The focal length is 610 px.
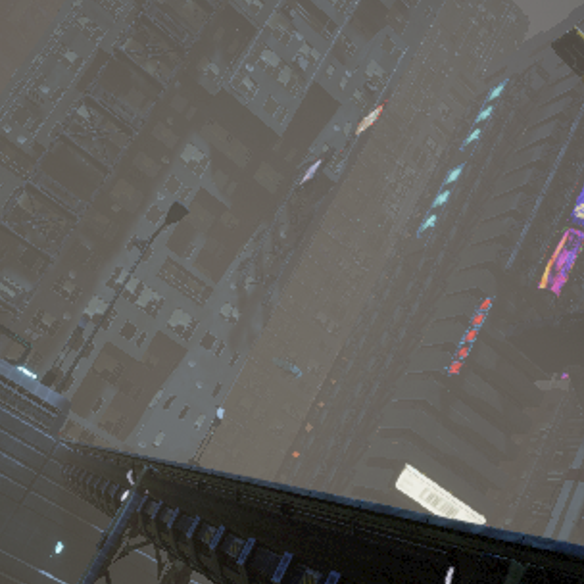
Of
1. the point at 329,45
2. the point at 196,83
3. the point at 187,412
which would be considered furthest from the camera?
the point at 329,45

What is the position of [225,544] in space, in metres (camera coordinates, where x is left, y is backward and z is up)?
(1.33, -11.75, -5.11)

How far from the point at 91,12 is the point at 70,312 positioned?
23.1 meters

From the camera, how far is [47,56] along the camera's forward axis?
46640 millimetres

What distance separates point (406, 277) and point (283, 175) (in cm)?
2310

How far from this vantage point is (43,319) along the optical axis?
43029 millimetres

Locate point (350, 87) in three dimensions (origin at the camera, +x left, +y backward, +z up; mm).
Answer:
(-4095, -57132, 16369)

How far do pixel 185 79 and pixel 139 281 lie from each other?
1652cm

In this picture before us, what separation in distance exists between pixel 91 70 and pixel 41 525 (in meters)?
36.8

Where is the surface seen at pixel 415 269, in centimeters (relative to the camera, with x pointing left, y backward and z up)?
(-1173, -6694, 156)

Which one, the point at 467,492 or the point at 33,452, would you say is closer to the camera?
the point at 33,452

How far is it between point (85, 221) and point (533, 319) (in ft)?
129

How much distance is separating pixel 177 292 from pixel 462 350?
25.6 metres

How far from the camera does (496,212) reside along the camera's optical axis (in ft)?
221

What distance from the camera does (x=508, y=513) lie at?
230 ft

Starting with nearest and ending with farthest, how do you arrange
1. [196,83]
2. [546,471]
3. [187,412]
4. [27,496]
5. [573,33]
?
[27,496], [573,33], [187,412], [196,83], [546,471]

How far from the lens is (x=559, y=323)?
187 feet

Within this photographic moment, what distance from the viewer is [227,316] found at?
5086cm

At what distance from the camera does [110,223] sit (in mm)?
47088

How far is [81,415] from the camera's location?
146 feet

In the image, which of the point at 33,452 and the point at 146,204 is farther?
the point at 146,204

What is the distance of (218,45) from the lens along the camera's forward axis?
2088 inches
